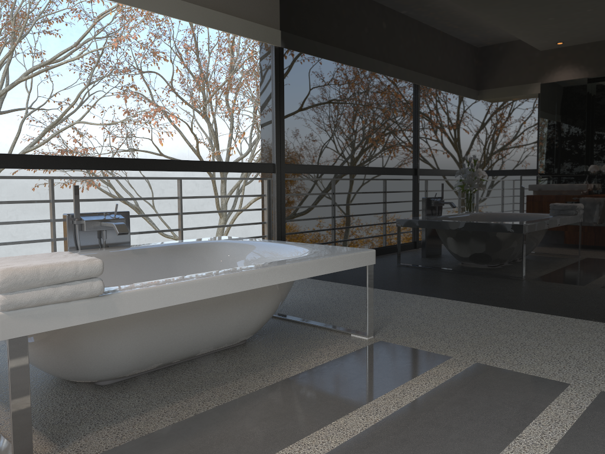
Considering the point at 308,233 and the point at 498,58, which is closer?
the point at 498,58

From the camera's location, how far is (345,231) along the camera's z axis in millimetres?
4574

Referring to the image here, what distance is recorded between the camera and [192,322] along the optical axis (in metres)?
2.37

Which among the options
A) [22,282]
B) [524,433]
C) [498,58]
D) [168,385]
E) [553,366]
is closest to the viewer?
[22,282]

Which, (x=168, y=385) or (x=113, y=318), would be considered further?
(x=168, y=385)

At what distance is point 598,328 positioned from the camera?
3140 millimetres

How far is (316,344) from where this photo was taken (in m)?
2.86

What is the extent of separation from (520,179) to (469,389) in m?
1.84

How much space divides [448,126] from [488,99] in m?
0.34

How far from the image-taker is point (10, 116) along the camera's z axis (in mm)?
4665

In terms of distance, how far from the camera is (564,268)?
3.40 m

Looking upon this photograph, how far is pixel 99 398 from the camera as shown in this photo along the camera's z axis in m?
2.16

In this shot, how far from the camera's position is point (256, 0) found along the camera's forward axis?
4.73 metres

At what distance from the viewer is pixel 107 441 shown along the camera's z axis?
1.79 meters

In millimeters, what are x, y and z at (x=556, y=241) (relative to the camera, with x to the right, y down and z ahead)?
(1658, 129, 3423)

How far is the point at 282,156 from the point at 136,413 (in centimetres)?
335

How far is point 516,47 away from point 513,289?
1.64 meters

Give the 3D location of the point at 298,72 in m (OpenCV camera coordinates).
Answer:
(-0.04, -1.38, 4.84)

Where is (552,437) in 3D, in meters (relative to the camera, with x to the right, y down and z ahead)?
(0.86, 0.74, 1.79)

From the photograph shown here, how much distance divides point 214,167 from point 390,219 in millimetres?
1557

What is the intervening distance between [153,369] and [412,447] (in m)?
1.29

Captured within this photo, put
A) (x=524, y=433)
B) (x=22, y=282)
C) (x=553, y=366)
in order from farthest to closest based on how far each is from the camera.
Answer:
(x=553, y=366) > (x=524, y=433) > (x=22, y=282)

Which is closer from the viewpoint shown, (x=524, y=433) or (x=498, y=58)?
(x=524, y=433)
